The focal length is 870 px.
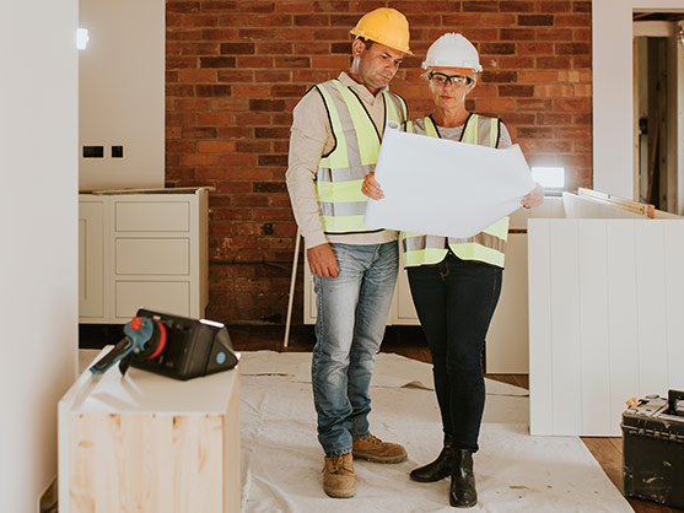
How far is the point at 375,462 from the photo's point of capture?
2.74m

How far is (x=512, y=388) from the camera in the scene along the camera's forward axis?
371 centimetres

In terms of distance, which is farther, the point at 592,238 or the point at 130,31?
the point at 130,31

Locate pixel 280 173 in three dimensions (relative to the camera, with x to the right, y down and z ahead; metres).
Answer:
(-0.38, -0.51, 5.33)

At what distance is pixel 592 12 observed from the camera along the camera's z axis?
5321 millimetres

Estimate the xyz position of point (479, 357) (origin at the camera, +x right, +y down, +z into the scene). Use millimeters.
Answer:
(386, 285, 2456)

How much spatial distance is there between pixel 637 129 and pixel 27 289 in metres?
7.68

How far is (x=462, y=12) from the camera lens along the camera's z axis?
5.29 meters

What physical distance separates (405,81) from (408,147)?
321cm

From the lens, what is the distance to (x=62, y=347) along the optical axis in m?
1.93

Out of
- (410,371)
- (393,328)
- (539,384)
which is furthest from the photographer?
(393,328)

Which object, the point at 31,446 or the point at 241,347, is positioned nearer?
the point at 31,446

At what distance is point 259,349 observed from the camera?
465cm

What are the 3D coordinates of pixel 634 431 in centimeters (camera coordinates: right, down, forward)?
(82, 49, 248)

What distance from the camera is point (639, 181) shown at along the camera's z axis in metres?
8.32

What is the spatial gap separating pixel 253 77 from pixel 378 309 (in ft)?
10.1

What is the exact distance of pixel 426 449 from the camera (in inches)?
114

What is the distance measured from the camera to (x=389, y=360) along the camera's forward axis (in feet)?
14.4

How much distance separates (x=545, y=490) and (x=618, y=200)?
1568 mm

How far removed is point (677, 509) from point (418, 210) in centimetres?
110

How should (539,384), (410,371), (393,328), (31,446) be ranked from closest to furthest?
(31,446)
(539,384)
(410,371)
(393,328)

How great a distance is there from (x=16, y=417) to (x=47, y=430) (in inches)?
8.7

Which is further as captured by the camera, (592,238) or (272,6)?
(272,6)
